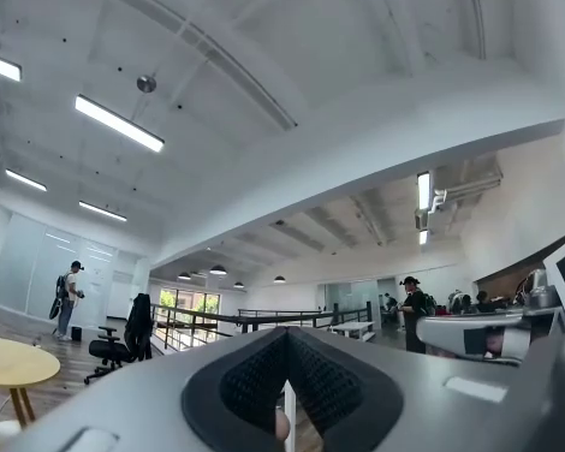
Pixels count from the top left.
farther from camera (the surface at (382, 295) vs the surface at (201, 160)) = the surface at (382, 295)
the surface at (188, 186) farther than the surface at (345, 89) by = 5.71 metres
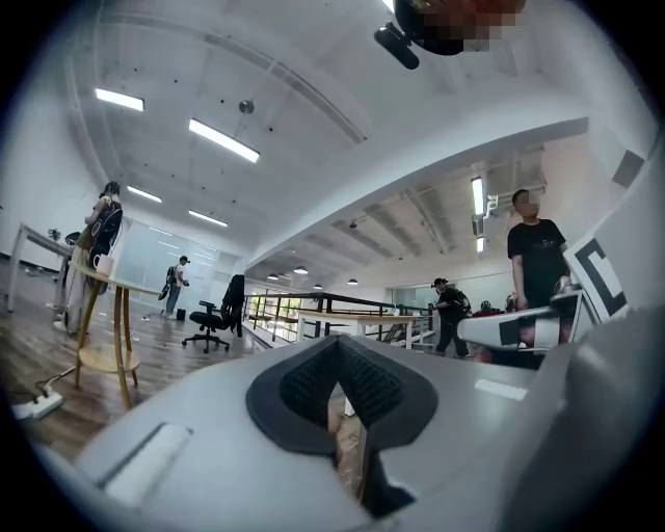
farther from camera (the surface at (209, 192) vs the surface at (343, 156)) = the surface at (209, 192)
